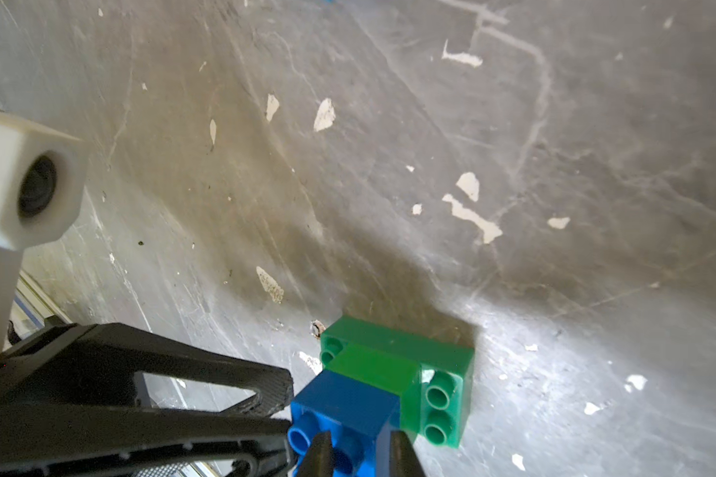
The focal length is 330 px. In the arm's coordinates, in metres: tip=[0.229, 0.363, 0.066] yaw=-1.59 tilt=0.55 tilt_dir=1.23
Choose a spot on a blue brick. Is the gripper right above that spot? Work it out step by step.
Blue brick: pixel (339, 405)
Going straight down, the gripper lands at: (357, 450)
Offset right in the picture ≈ -0.010 m
Offset up in the picture ≈ 0.006 m
Picture right, in the arm's axes = (cos(yaw), sin(yaw)) = (cos(-1.59), sin(-1.59)) = (-0.019, -1.000)
Picture up, in the arm's axes = (-sin(yaw), cos(yaw)) = (1.000, -0.019)
Move = offset right × picture right + offset up × picture up = -0.010 × (-0.019, -1.000) + 0.006 × (1.000, -0.019) = (0.006, 0.010) m
Goal = tip + move = (0.229, 0.363) + (0.006, 0.010) = (0.235, 0.373) m
Distance to move = √(0.006² + 0.010²) = 0.012 m
Lined up (within 0.02 m)? 0.012 < 0.02, so yes
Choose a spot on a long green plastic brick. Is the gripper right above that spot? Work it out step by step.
Long green plastic brick: pixel (446, 361)
Going straight down, the gripper lands at: (357, 450)
Offset right in the picture ≈ 0.013 m
Offset up in the picture ≈ 0.006 m
Picture right, in the arm's axes = (cos(yaw), sin(yaw)) = (cos(-1.59), sin(-1.59)) = (-0.019, -1.000)
Picture up, in the arm's axes = (-sin(yaw), cos(yaw)) = (1.000, -0.019)
Move = offset right × picture right + offset up × picture up = 0.013 × (-0.019, -1.000) + 0.006 × (1.000, -0.019) = (0.006, -0.013) m
Goal = tip + move = (0.229, 0.363) + (0.006, -0.013) = (0.235, 0.350) m
Distance to move = √(0.006² + (-0.013)²) = 0.014 m
Lined up (within 0.02 m)? 0.014 < 0.02, so yes
